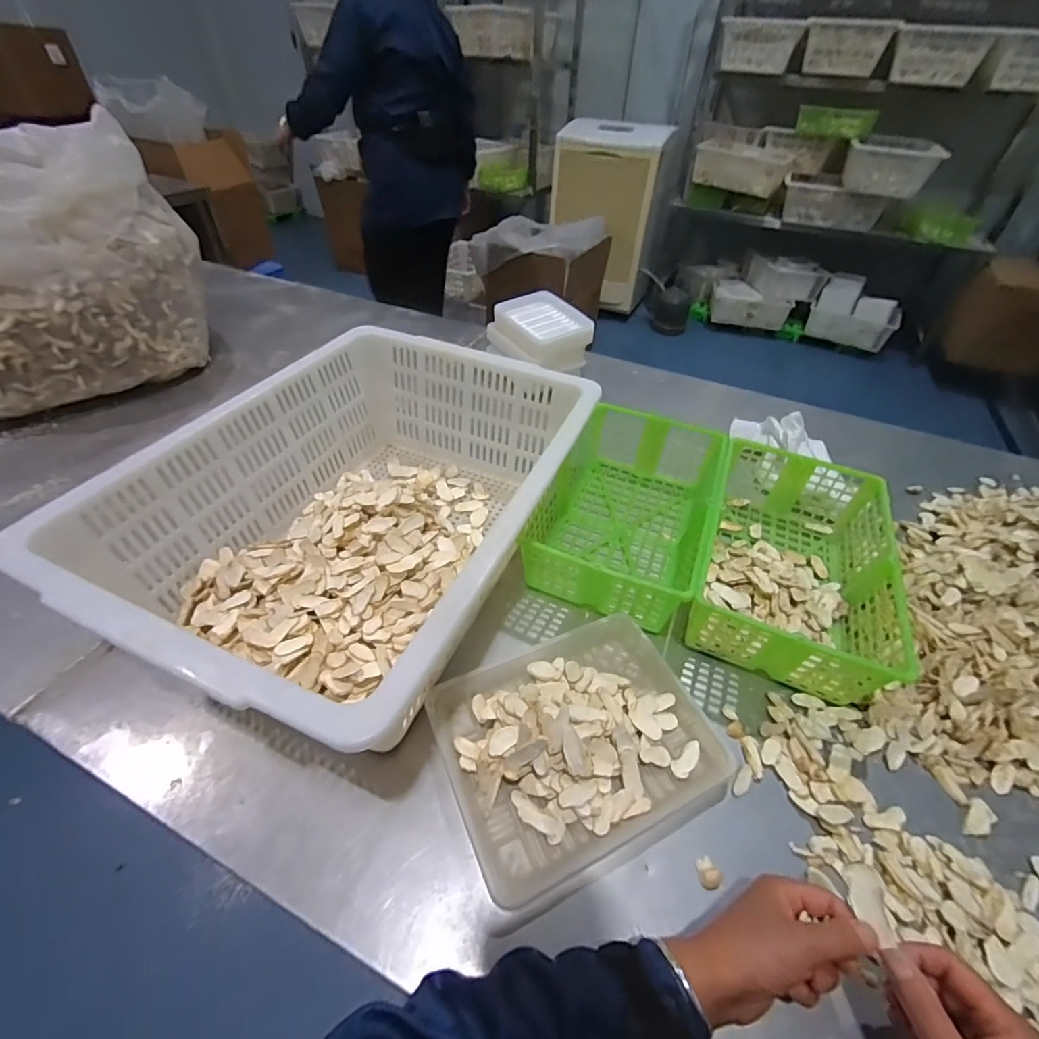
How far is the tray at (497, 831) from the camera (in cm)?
47.5
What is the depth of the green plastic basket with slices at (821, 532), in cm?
62.8
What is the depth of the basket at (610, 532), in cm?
67.0
